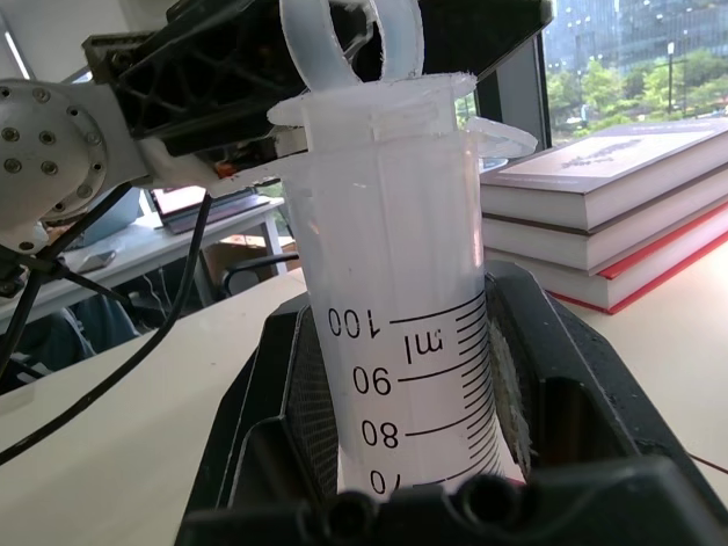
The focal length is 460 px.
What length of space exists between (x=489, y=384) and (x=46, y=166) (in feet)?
0.61

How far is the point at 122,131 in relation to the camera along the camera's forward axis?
0.609 ft

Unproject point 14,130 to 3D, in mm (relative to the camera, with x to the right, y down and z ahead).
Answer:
(-132, -54, 170)

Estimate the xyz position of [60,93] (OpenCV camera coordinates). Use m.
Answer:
(-0.117, -0.069, 0.174)

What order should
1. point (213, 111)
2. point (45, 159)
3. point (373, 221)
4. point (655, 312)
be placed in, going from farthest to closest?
point (655, 312) → point (45, 159) → point (213, 111) → point (373, 221)

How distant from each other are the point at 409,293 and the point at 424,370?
14 mm

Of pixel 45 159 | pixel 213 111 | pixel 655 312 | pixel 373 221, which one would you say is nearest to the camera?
pixel 373 221

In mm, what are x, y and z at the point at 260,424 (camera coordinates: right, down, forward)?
(-14, 20, 61)

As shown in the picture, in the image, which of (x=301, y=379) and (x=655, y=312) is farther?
(x=655, y=312)

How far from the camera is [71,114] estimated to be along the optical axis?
0.588 ft

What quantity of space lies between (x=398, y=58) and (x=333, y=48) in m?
0.01

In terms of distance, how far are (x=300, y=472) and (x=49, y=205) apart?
0.576ft

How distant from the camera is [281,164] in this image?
7.3 cm

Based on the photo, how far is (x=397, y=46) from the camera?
0.231 ft

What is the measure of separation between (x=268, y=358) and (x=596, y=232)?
342mm

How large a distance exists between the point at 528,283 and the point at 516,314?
0.034ft

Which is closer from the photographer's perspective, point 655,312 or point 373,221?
point 373,221

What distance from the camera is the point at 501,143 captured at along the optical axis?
80 millimetres

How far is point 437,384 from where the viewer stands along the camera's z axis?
0.252 feet

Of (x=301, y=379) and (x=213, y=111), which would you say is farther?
(x=213, y=111)

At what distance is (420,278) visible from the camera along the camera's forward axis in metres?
0.07

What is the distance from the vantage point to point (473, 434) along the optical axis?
0.273 ft

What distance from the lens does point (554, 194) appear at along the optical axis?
14.10 inches
